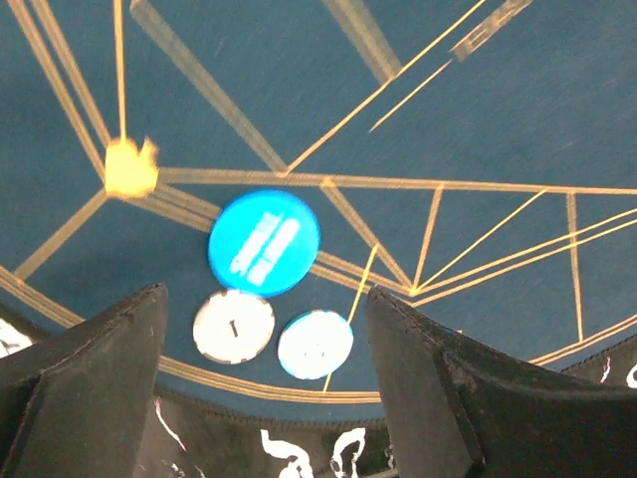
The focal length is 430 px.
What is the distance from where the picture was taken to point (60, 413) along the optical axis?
0.230ft

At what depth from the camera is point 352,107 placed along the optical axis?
18.7 centimetres

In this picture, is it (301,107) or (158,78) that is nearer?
(158,78)

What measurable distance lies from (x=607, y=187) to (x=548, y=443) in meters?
0.230

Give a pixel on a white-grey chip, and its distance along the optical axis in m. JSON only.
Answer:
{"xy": [233, 326], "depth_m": 0.212}

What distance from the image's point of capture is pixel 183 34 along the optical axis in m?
0.157

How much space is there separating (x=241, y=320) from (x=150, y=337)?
0.089 meters

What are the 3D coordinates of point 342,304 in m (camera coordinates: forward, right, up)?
(0.227, 0.012, -0.034)

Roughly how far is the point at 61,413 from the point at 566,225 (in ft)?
0.833

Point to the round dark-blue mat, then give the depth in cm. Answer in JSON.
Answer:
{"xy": [494, 119], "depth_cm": 20.9}

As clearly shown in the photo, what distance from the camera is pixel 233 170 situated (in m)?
0.183

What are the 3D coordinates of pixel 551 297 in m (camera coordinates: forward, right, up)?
(0.266, 0.135, -0.034)

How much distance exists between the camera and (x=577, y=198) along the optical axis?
24.2 cm

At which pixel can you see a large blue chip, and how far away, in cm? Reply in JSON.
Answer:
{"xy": [264, 242], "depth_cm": 19.3}

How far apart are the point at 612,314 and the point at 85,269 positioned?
306mm

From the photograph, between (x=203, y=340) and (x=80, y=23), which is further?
(x=203, y=340)

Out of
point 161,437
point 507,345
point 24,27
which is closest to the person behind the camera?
point 24,27

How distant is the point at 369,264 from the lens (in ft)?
0.727

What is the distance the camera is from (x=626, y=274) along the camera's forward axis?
0.275m

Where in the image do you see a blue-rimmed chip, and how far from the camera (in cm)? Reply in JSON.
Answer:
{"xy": [314, 346], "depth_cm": 23.0}

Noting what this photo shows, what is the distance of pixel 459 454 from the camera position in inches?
3.06
